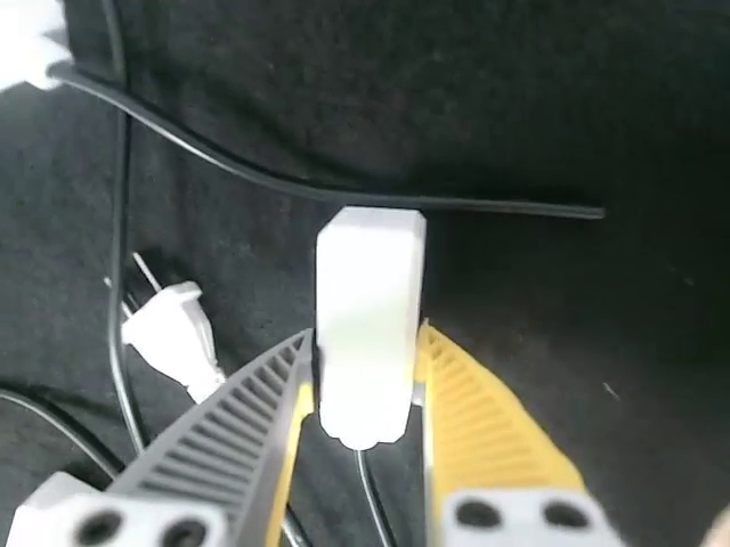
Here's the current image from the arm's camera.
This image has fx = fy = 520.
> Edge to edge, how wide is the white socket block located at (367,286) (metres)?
I'd say 0.022 m.
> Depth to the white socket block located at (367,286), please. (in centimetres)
About 10.9 cm.
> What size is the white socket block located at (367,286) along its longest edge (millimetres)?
About 56 mm.
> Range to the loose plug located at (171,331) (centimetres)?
About 14.4 cm.
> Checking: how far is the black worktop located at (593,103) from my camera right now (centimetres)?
Looks like 11.5 cm.
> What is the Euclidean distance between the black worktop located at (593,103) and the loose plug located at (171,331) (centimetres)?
It's about 12.0 cm.
